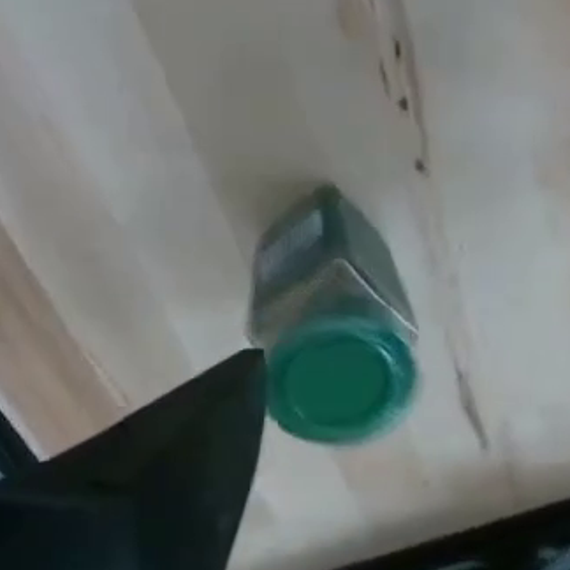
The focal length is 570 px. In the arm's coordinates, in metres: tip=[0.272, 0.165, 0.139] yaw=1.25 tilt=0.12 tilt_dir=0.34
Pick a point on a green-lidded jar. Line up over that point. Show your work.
Green-lidded jar: pixel (326, 329)
Spot straight below the gripper: (372, 167)
Gap right in the picture ≈ -0.021 m
Gap up in the picture ≈ -0.014 m
Picture right, in the arm's axes = (cos(yaw), sin(yaw)) = (cos(1.25), sin(1.25)) = (0.315, 0.949)
Picture up, in the arm's axes = (-sin(yaw), cos(yaw)) = (-0.949, 0.315)
Move = gap right · picture right + gap up · picture up = -0.021 · (0.315, 0.949) + (-0.014) · (-0.949, 0.315) = (0.007, -0.024) m
Goal = tip + move = (0.272, 0.165) + (0.007, -0.024) = (0.279, 0.141) m
Length of the move = √(0.007² + (-0.024)²) = 0.025 m
Lined up before the move (within 0.02 m)? 0.025 ≥ 0.02, so no
